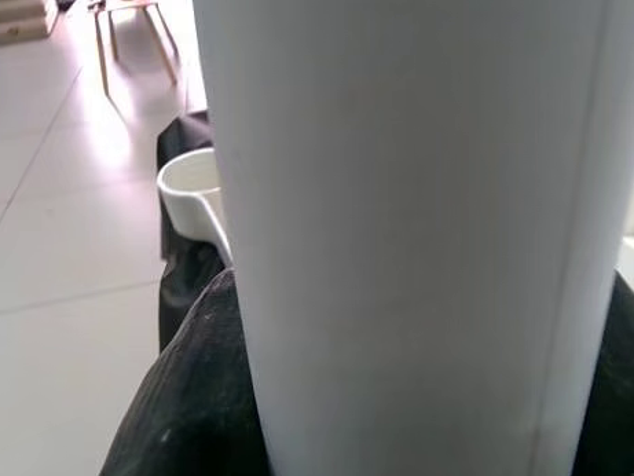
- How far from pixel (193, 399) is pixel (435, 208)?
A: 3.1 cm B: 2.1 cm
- A: 3.1 cm
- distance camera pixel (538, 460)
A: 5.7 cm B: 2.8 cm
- A: 5.7 cm
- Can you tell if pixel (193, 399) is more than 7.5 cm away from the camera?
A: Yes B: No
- B: No
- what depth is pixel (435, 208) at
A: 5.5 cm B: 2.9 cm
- A: 5.5 cm
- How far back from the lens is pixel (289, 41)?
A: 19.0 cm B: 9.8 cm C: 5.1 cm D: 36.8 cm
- C: 5.1 cm
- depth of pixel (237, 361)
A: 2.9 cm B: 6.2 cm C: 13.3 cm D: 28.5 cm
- B: 6.2 cm
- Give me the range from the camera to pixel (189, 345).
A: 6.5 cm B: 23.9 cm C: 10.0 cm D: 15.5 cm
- A: 6.5 cm
